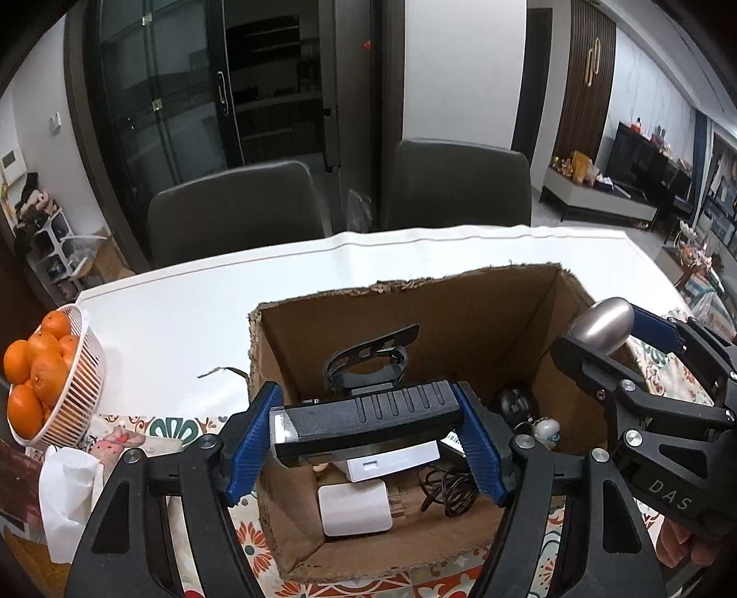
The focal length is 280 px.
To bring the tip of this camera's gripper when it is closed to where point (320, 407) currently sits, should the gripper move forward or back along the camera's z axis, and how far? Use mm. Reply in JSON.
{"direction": "back", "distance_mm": 36}

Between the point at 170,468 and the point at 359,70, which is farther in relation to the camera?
the point at 359,70

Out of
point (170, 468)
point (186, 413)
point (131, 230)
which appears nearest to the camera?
point (170, 468)

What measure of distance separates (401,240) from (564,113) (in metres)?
2.550

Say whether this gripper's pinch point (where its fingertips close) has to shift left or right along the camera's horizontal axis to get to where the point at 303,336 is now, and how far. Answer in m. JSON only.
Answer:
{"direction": "left", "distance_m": 0.041}

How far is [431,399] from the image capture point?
0.318ft

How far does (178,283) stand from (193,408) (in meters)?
0.246

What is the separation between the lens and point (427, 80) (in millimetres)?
857

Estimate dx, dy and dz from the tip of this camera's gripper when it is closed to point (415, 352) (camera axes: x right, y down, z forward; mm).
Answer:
(42, -2, 102)

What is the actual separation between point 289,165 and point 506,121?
1.201 m

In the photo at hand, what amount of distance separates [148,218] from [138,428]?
42.3 centimetres

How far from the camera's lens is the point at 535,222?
76.38 inches

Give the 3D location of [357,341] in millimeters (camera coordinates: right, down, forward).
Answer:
(-6, 21, 202)

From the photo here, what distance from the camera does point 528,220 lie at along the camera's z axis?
2.098 feet

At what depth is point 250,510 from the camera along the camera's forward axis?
19.8cm

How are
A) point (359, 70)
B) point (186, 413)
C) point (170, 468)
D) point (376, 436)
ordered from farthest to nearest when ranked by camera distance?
1. point (359, 70)
2. point (186, 413)
3. point (376, 436)
4. point (170, 468)

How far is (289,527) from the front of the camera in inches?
4.08

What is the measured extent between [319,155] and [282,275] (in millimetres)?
2748

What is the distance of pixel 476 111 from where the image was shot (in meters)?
0.976

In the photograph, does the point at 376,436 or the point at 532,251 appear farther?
the point at 532,251

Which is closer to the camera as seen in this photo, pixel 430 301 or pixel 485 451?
pixel 485 451

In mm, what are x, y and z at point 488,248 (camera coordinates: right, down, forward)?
(211, -112, 448)

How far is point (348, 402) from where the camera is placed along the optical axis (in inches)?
3.79

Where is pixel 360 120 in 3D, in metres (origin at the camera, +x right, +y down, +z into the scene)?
(-0.024, -0.941, 1.156)

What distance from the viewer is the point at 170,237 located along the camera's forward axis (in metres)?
0.458

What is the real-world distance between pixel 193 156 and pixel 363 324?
1.382 meters

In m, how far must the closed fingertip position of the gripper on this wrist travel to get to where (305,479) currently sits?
0.102
